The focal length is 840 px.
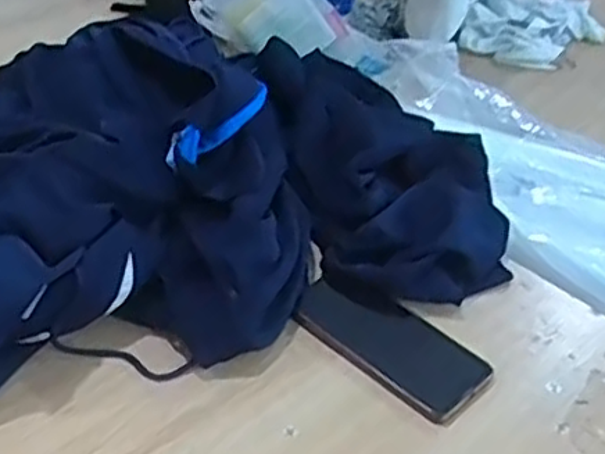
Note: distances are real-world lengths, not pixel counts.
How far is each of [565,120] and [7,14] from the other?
2.573ft

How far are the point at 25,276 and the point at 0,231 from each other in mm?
50

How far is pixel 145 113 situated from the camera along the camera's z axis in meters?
0.697

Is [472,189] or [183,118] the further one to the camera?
[472,189]

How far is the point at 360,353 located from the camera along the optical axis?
0.683m

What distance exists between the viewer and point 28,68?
75.7 cm

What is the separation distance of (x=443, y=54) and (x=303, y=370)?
1.501ft

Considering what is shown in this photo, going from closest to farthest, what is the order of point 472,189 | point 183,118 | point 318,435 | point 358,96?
1. point 318,435
2. point 183,118
3. point 472,189
4. point 358,96

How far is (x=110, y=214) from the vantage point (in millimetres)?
649

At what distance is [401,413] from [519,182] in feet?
1.099

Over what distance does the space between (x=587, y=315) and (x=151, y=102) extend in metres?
0.423

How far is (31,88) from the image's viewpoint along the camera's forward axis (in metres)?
0.732

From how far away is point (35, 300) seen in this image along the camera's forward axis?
0.569 m

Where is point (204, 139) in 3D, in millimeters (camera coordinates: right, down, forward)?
(-81, -72, 691)

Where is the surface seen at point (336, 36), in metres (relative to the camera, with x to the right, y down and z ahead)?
(0.036, -0.208, 0.933)

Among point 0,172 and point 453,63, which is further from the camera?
point 453,63

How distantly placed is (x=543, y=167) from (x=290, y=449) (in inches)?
17.29

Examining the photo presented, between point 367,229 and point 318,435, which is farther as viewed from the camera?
point 367,229

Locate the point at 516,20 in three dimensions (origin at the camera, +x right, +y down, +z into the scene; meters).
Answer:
(0.300, -0.291, 1.222)

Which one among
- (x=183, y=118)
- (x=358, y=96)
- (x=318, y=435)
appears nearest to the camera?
(x=318, y=435)

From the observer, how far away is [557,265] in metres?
0.801

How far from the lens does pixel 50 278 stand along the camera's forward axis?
586mm

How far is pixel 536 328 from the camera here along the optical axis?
734 mm
